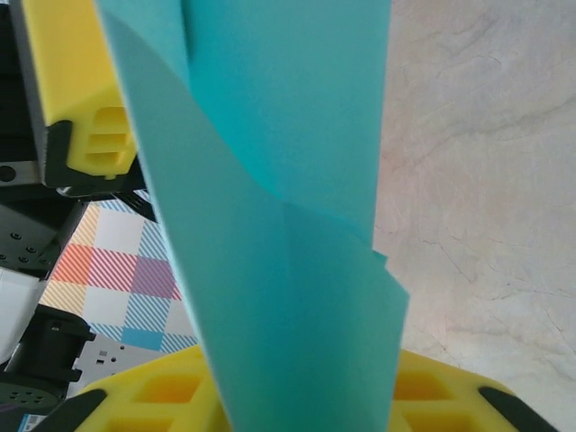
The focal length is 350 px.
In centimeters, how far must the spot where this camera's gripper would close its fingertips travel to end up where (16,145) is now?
13.0

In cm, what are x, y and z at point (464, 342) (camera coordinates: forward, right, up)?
(30.5, 15.8, -10.9)

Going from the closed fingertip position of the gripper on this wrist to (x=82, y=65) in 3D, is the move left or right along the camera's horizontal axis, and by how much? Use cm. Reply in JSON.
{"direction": "left", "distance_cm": 4.9}

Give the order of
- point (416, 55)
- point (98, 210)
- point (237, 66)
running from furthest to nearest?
point (98, 210) > point (416, 55) > point (237, 66)

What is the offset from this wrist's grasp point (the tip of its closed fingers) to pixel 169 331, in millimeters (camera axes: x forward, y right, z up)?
(699, -258, -222)

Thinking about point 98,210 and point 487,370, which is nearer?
point 487,370

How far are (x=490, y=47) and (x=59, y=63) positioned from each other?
1.313ft

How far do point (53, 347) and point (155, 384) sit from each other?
0.416m

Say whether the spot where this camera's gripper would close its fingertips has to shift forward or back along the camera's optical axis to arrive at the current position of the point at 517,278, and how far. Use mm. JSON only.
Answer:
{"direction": "forward", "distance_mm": 178}

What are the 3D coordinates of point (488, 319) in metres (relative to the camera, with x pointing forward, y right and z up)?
(0.288, 0.168, -0.084)

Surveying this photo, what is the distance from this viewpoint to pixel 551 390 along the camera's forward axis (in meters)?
0.231

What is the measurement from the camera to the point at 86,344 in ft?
1.364

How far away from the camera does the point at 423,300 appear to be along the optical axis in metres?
0.367

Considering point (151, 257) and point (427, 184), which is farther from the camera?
point (151, 257)

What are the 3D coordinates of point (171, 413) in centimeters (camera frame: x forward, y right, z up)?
(5.6, -1.8, -3.1)

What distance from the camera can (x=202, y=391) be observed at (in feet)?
0.204

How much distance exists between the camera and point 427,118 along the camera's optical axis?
0.434 metres

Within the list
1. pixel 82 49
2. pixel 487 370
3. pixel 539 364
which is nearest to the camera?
pixel 82 49

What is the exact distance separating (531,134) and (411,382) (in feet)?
0.983

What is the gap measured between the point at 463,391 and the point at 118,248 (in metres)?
0.759

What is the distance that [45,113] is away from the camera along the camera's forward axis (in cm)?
8.5

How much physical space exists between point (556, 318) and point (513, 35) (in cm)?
25.7

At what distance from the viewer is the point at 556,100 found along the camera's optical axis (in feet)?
0.893

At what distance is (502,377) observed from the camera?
0.867 ft

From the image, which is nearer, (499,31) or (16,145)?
(16,145)

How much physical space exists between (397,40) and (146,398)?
619 millimetres

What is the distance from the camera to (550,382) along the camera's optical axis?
0.232m
